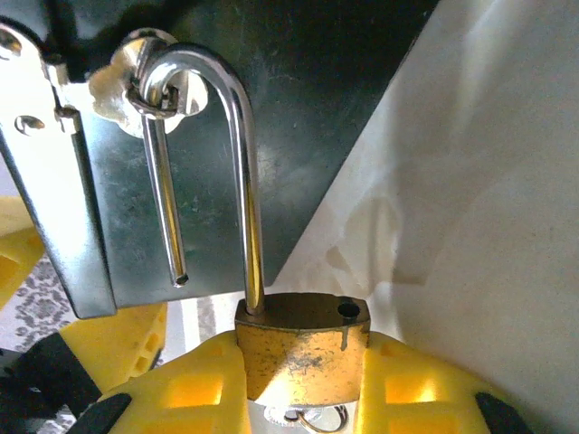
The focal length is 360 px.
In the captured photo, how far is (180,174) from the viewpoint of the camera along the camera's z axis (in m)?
0.105

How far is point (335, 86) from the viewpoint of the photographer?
0.295ft

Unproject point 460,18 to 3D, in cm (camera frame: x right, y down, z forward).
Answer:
(3.4, -4.0, 6.9)

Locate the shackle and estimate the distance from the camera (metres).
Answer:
(239, 136), 0.070 metres

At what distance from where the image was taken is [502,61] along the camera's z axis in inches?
2.45

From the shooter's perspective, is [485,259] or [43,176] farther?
[43,176]

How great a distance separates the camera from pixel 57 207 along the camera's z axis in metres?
0.102

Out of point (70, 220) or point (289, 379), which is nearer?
point (289, 379)

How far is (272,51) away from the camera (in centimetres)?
8.1

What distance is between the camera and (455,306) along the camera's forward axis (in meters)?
0.075

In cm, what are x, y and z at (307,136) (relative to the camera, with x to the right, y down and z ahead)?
(0.5, -2.4, 10.2)

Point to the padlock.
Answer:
(303,339)

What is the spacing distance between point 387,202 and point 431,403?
0.049m

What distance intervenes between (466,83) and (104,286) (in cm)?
13.9

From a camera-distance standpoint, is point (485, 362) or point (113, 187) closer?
point (485, 362)

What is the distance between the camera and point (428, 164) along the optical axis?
0.261 ft

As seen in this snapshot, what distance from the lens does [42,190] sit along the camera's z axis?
9.5 cm

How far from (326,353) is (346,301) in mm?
15
